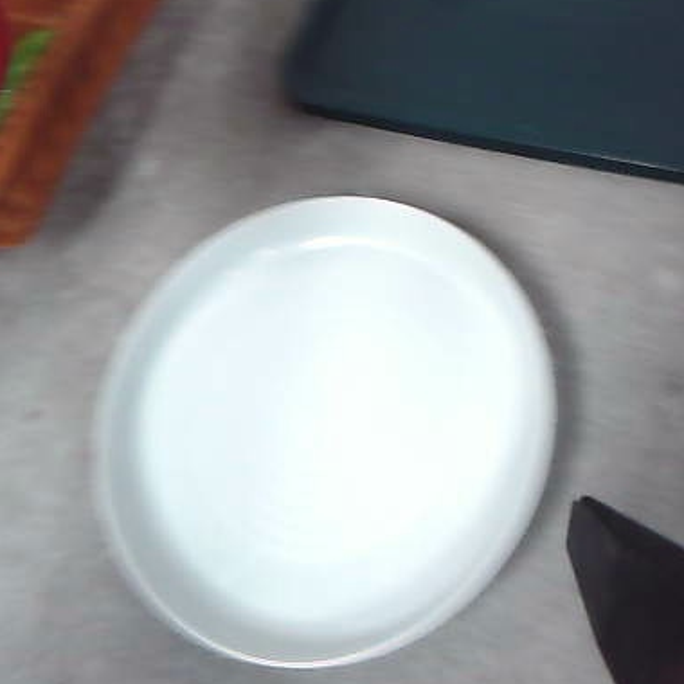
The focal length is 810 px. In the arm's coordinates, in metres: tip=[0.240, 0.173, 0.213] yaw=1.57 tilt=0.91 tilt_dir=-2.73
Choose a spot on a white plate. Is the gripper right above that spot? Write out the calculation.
White plate: pixel (324, 423)
Spot straight below the gripper: (519, 632)
Offset right in the image ≈ -0.064 m
Offset up in the image ≈ 0.078 m
Image right, in the arm's axes = (cos(yaw), sin(yaw)) = (cos(1.57), sin(1.57)) = (0.001, 1.000)
Image up, in the arm's axes = (-sin(yaw), cos(yaw)) = (-1.000, 0.001)
Move = offset right × image right + offset up × image up = -0.064 × (0.001, 1.000) + 0.078 × (-1.000, 0.001) = (-0.078, -0.064) m
New position = tip + move = (0.240, 0.173) + (-0.078, -0.064) = (0.162, 0.109) m
Distance to move = √((-0.078)² + (-0.064)²) = 0.101 m
Lined up (within 0.02 m)? 0.101 ≥ 0.02, so no
